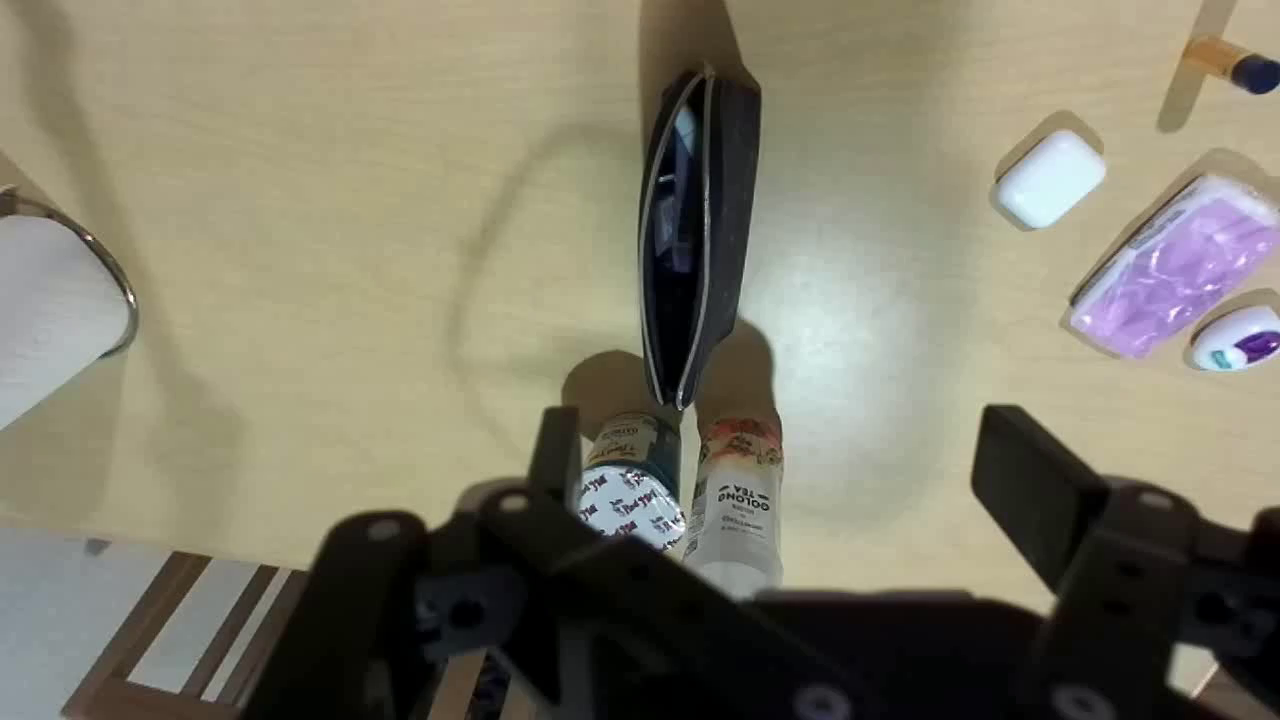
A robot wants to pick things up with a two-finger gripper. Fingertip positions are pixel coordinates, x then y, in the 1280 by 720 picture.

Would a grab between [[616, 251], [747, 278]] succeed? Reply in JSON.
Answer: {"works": true}

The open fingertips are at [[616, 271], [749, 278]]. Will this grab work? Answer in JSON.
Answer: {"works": true}

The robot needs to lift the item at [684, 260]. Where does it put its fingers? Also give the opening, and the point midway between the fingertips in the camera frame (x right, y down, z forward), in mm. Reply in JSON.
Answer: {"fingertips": [[623, 248], [741, 259]], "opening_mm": 68, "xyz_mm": [22, -62, 421]}

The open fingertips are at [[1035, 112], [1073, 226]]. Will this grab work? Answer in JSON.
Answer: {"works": true}

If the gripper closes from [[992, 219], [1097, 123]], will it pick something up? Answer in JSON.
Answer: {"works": true}

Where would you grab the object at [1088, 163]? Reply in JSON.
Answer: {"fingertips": [[1009, 144], [1081, 206]]}

